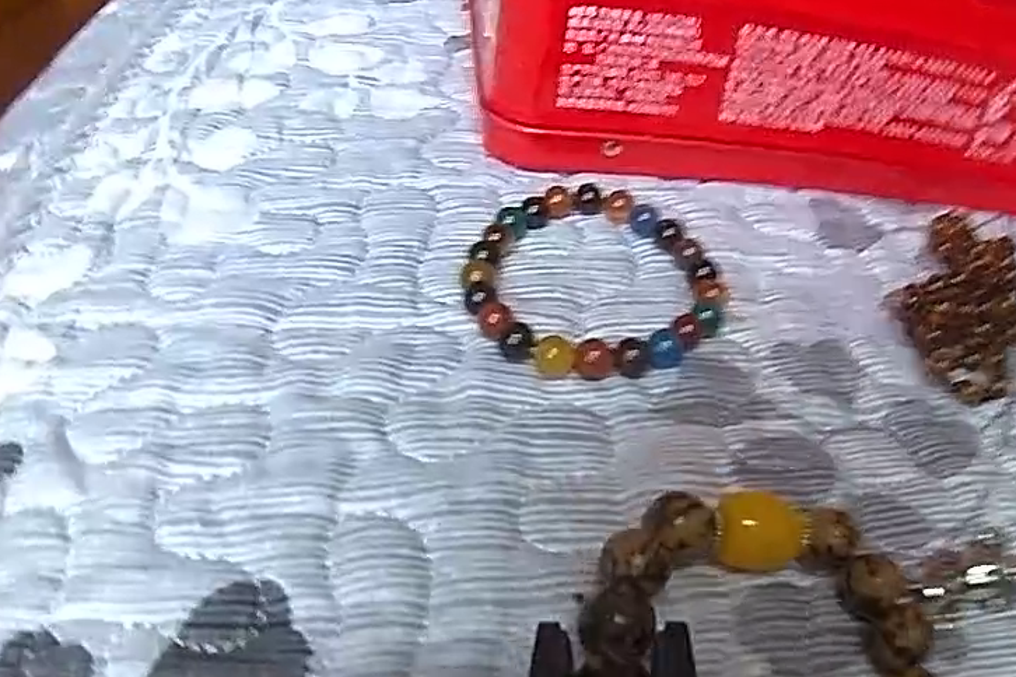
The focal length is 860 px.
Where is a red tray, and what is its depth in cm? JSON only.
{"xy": [679, 3], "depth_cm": 19.2}
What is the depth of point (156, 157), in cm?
20.7
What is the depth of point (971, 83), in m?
0.218
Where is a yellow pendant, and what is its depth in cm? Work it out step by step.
Location: (757, 528)
Edge pixels: (717, 529), (805, 533)
Apparent size = √((805 − 717)² + (533 − 529)²) = 88 px
Real size ≈ 1.6 cm
Distance = focal length × real size / apparent size = 860 × 1.6 / 88 = 15.6 cm
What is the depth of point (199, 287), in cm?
17.6
